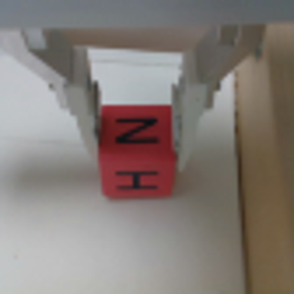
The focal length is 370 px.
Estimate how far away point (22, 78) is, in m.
0.255
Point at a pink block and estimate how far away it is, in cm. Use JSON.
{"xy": [138, 155], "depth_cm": 19.1}
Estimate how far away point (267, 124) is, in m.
0.155
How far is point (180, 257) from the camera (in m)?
0.180
